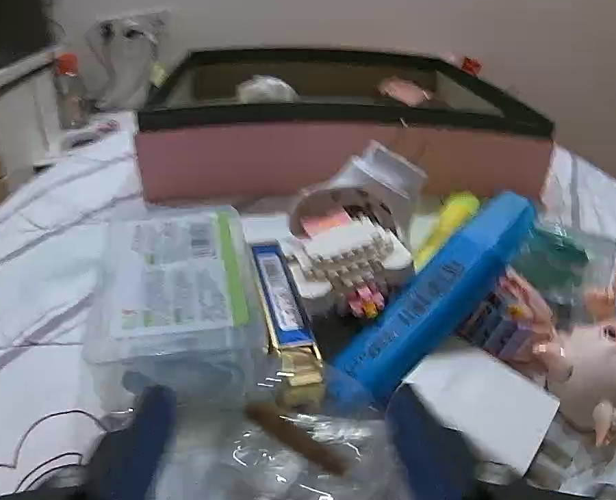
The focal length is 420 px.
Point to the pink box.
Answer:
(337, 156)

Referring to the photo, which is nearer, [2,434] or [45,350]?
[2,434]

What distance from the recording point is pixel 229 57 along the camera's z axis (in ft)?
1.35

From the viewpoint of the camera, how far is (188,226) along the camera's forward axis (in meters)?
0.17

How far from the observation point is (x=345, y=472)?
11.0 cm

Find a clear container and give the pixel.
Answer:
[170,292]

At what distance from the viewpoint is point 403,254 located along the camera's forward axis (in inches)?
5.94

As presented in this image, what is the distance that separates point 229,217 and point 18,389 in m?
0.11

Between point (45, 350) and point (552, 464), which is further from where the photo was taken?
point (45, 350)

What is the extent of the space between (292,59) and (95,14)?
111.0 centimetres

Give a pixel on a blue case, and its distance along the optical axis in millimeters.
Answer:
[437, 292], 138 millimeters

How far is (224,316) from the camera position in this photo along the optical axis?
0.420ft

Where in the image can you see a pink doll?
(595, 367)

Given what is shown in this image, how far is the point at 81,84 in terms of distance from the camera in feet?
3.80

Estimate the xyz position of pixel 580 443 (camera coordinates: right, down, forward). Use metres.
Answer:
(0.102, 0.068, 0.119)

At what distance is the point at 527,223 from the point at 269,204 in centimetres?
14.8

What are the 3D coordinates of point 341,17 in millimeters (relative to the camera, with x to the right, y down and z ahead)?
(119, -758, 1224)

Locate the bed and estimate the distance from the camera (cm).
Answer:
[13, 312], 15.9 cm

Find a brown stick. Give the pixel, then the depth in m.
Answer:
[297, 439], 0.116 m

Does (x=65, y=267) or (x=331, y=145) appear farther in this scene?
(x=331, y=145)

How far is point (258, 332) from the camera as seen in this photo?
0.430 feet

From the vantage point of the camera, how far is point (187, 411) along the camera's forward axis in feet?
0.42

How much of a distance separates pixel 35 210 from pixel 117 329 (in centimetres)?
17.4
